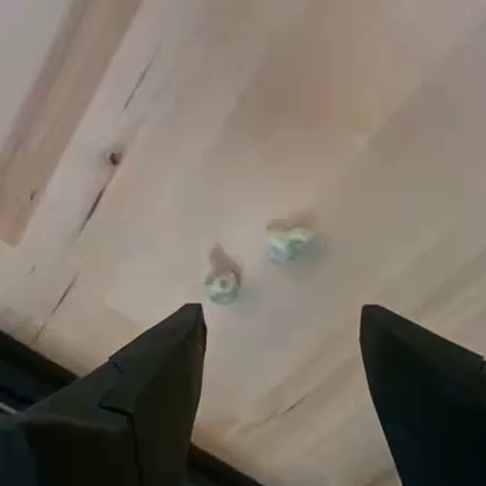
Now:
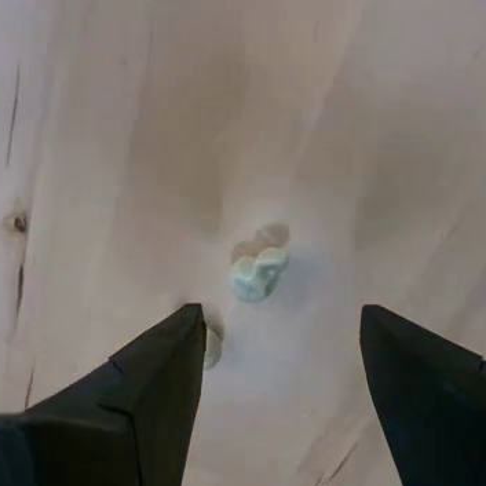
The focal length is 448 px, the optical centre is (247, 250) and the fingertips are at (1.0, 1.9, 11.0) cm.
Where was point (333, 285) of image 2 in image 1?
[339, 265]
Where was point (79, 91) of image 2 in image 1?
[197, 78]
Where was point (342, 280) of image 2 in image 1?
[346, 263]
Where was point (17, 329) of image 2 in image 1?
[79, 236]
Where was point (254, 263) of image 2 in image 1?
[287, 236]
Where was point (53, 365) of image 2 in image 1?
[96, 274]
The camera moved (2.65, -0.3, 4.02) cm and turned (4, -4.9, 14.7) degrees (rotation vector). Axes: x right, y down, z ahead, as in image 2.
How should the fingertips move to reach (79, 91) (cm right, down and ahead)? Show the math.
In image 1: (197, 78)
Lens distortion: small
Without the rotation = (197, 78) rotated by (-4, 4.9, -14.7) degrees = (199, 127)
Disparity in x = 199 − 79 = 120 px
Pixels from centre = 199 − 247 = -48 px
Depth = (focal length × move right − pixels from centre × move ahead) ÷ disparity = (448 × 2.65 − (-48) × 4.02) ÷ 120 = (1187.2 − (-192.96)) ÷ 120 = 1380.16 ÷ 120 = 11.5 cm
Right of the camera = (x − centre x) × depth ÷ focal length = (79 − 247) × 11.5 ÷ 448 = -4.3 cm
Down from the camera = (y − centre y) × depth ÷ focal length = (91 − 250) × 11.5 ÷ 448 = -4.1 cm
From the fingertips = (right, down, depth) − fingertips = (-4.3, -4.1, 11.5) − (1.0, 1.9, 11.0) = (-5.3, -6.0, 0.5) cm
Between the fingers? no
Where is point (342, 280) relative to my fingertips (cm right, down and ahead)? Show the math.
In image 1: (346, 263)
Lens distortion: small
Without the rotation = (346, 263) rotated by (-4, 4.9, -14.7) degrees = (391, 264)
Disparity in x = 391 − 342 = 49 px
Pixels from centre = 391 − 247 = 144 px
Depth = (focal length × move right − pixels from centre × move ahead) ÷ disparity = (448 × 2.65 − 144 × 4.02) ÷ 49 = (1187.2 − 578.88) ÷ 49 = 608.32 ÷ 49 = 12.4 cm
Right of the camera = (x − centre x) × depth ÷ focal length = (342 − 247) × 12.4 ÷ 448 = 2.6 cm
Down from the camera = (y − centre y) × depth ÷ focal length = (280 − 250) × 12.4 ÷ 448 = 0.8 cm
From the fingertips = (right, down, depth) − fingertips = (2.6, 0.8, 12.4) − (1.0, 1.9, 11.0) = (1.6, -1.1, 1.4) cm
Between the fingers? no
